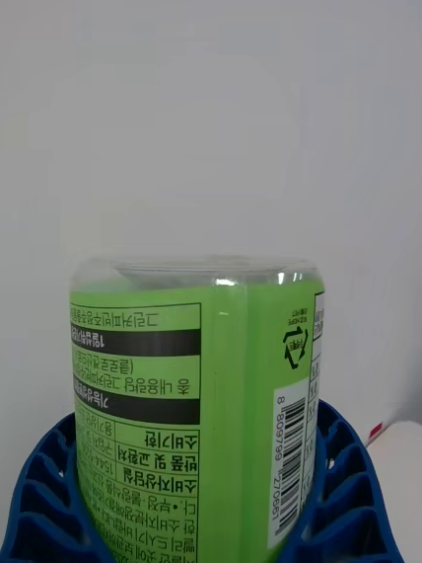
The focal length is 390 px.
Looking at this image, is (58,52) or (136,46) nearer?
(58,52)

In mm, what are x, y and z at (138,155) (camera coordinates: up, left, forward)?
(89, 52, 273)

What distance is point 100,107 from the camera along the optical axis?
24.8cm

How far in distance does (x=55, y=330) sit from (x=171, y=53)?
8.25 inches

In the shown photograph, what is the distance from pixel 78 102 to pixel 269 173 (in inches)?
6.25

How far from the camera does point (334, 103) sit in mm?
341

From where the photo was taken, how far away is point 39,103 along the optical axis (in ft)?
0.743

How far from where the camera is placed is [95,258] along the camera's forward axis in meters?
0.273

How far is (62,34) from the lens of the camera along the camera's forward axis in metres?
0.228

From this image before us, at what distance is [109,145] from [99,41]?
63 mm

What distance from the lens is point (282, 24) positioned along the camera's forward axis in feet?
0.992

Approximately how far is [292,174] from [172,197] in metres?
0.110

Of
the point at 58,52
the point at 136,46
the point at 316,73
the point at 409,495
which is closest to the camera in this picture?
the point at 58,52

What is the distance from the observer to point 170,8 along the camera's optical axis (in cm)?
25.9

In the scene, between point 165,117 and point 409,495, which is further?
point 409,495

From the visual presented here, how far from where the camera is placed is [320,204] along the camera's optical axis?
0.358 metres

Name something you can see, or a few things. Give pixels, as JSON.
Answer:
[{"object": "PET bottle", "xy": [197, 424]}]

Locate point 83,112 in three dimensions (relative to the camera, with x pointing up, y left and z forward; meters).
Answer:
(0.108, 0.081, 0.243)
